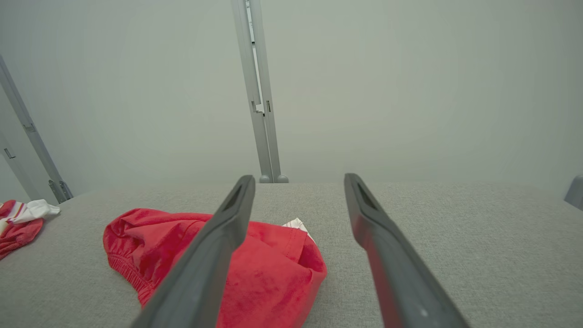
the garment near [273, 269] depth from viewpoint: 20 centimeters
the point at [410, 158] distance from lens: 70 centimeters
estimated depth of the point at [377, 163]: 73 centimeters
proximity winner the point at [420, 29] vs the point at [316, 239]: The point at [316, 239]
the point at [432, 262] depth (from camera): 26 centimeters
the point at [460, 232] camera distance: 30 centimeters
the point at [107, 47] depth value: 73 centimeters
